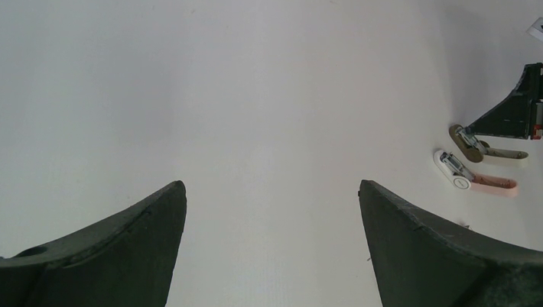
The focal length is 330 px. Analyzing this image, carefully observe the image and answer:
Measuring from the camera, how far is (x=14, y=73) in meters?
0.33

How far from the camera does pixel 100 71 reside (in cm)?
36.0

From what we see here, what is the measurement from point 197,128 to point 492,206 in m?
0.46

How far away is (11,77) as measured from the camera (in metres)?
0.33

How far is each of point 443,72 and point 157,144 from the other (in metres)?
0.47

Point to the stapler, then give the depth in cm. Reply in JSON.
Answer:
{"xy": [456, 171], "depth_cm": 47.2}

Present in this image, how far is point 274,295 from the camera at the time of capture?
355mm

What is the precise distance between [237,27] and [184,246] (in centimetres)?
28.3

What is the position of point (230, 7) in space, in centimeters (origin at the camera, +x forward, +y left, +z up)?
(44.2, 5.5, 19.7)

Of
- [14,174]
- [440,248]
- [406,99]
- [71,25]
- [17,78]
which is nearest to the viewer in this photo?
[440,248]

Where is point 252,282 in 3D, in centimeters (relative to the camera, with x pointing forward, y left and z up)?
(35.2, 2.0, -13.7)

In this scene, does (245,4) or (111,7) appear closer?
(111,7)

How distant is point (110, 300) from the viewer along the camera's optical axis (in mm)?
82

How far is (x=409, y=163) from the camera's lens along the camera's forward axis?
468 mm

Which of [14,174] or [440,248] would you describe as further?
[14,174]

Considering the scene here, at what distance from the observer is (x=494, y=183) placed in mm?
450

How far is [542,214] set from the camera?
53.3cm

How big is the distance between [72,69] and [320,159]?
11.82 inches
